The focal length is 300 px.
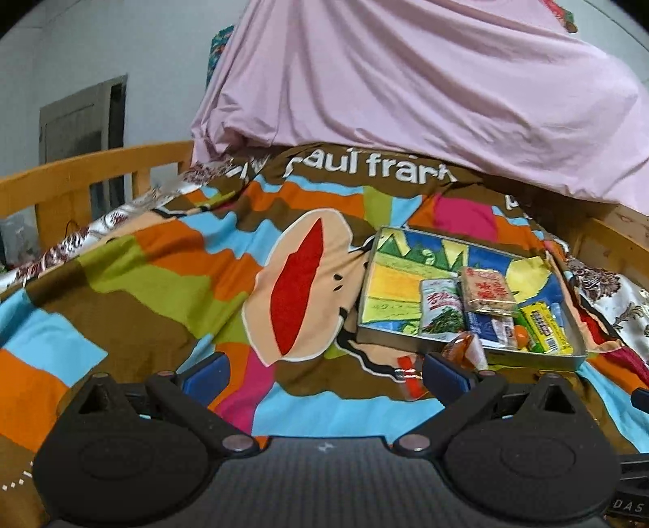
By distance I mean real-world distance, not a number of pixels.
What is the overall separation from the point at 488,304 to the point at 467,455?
14.10 inches

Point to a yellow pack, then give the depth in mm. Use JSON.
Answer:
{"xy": [545, 327], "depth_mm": 358}

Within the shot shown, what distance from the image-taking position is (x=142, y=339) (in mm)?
227

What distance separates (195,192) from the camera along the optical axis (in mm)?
534

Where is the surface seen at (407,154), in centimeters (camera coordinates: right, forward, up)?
(19.3, 65.4, 30.4)

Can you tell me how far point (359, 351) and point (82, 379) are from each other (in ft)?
0.93

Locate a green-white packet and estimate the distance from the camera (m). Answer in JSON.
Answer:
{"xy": [440, 311], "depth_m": 0.382}

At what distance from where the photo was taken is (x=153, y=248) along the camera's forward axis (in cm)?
31.6

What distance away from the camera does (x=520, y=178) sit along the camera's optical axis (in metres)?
0.58

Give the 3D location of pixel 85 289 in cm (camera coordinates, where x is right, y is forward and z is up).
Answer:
(-24.8, 23.6, -0.7)

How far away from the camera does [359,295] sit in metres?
0.41

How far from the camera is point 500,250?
0.52 m

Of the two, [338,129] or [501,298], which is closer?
[501,298]

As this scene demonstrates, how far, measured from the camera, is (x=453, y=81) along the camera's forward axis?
1.868 ft

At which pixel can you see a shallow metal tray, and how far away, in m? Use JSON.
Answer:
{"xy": [367, 284], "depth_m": 0.411}

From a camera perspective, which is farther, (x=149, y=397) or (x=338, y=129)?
(x=338, y=129)

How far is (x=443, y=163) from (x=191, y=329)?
643 mm

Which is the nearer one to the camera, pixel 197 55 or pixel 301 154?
pixel 301 154

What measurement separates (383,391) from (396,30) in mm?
855

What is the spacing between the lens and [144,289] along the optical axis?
0.904ft

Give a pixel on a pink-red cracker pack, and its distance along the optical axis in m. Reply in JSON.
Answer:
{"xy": [486, 291], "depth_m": 0.369}

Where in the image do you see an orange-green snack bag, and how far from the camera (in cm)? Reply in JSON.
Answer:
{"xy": [464, 349], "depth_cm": 29.0}
